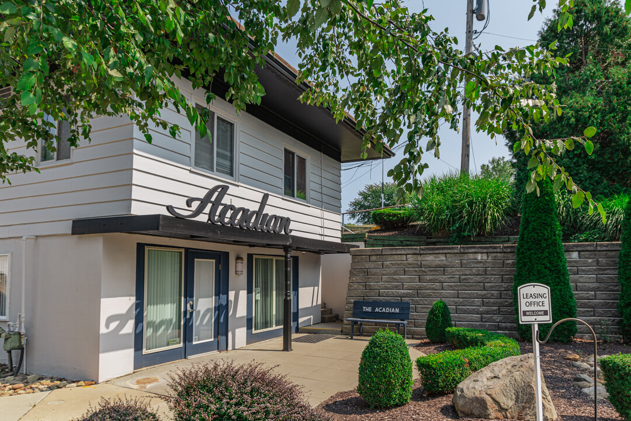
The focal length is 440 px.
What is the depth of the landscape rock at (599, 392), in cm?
541.0
